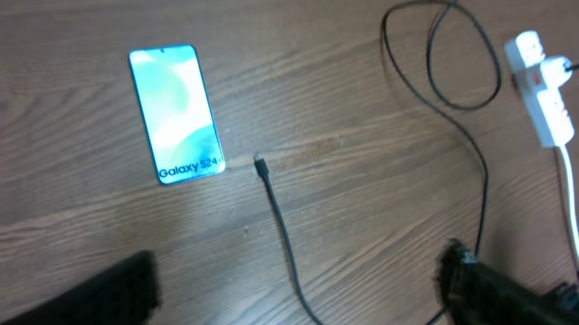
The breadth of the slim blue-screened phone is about 7.4 cm.
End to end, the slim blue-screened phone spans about 15.5 cm.
